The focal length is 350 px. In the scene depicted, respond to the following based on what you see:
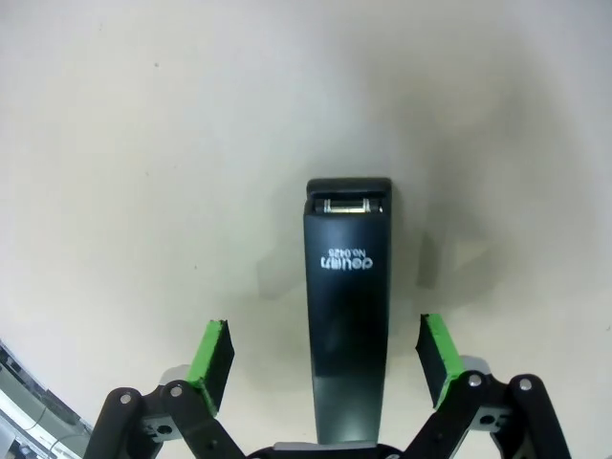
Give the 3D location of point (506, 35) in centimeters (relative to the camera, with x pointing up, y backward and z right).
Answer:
(7.6, -10.0, 7.5)

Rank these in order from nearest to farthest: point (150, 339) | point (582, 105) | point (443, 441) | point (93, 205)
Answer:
point (443, 441) < point (582, 105) < point (93, 205) < point (150, 339)

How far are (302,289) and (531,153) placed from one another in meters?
0.120

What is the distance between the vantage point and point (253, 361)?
0.194 metres

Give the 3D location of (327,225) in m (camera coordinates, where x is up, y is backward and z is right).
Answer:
(0.003, -0.105, 0.006)

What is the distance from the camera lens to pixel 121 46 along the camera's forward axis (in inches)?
4.76

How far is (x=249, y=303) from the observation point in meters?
0.172

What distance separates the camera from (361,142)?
12.9cm

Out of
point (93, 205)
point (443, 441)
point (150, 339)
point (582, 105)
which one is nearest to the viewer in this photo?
point (443, 441)

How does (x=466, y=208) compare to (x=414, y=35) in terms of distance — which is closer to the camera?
(x=414, y=35)

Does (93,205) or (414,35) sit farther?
(93,205)

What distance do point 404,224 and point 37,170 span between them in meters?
0.203

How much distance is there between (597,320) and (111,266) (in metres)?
0.290

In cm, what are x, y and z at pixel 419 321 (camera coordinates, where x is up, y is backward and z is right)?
(-4.3, -16.3, 5.6)

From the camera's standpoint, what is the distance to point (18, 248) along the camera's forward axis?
0.189 metres

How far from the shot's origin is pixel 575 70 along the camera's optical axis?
0.098 metres

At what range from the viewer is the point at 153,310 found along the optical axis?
0.188 m

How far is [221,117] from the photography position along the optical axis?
0.431 ft

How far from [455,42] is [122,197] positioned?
0.538ft

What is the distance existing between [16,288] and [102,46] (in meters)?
0.218

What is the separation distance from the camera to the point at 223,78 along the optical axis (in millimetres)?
124

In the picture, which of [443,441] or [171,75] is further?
[171,75]

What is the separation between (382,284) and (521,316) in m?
0.103
